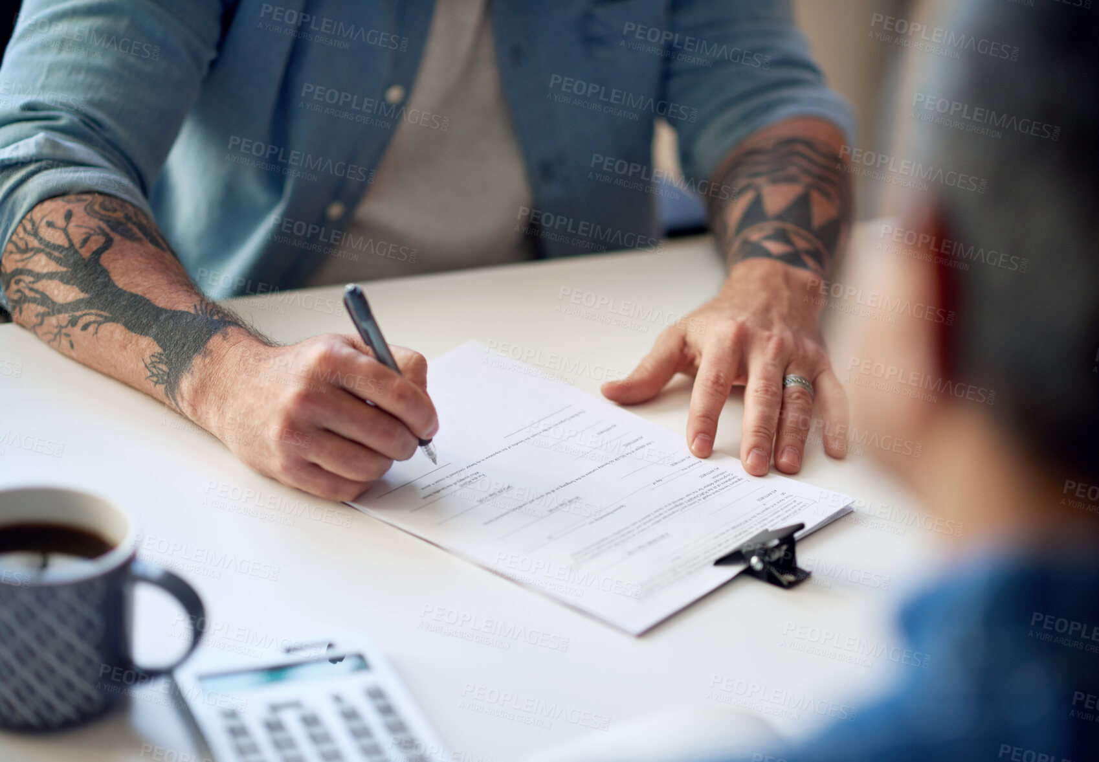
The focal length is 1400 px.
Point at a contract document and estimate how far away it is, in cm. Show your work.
Position in the image: (578, 492)
Endpoints: (393, 465), (842, 514)
Size in the image = sqrt((842 - 393)^2 + (514 - 465)^2) = 452 px
Actual size ≈ 24.1 cm
Distance from the camera = focal length * actual size / size in the image = 1400 * 24.1 / 452 = 74.6 cm
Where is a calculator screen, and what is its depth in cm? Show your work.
Position in the image: (283, 673)
Endpoints: (201, 684), (368, 664)
Size in the image = sqrt((368 - 201)^2 + (684 - 664)^2) = 168 px
Actual size ≈ 7.4 cm
Distance from the camera = focal length * actual size / size in the image = 1400 * 7.4 / 168 = 61.7 cm
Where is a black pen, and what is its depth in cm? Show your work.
Position in the image: (375, 342)
Endpoints: (349, 285), (436, 461)
Size in the image = sqrt((436 - 349)^2 + (461 - 285)^2) = 196 px
Actual size ≈ 10.2 cm
Distance from the camera = focal length * actual size / size in the image = 1400 * 10.2 / 196 = 72.9 cm
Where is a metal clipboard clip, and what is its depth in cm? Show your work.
Position in the image: (771, 557)
Endpoints: (714, 561), (810, 572)
Size in the image = sqrt((810 - 714)^2 + (572 - 561)^2) = 97 px
Actual size ≈ 4.8 cm
Distance from the camera = focal length * actual size / size in the image = 1400 * 4.8 / 97 = 69.3 cm
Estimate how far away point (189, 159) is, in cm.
110.8
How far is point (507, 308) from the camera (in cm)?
95.4
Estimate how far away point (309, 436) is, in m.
0.735
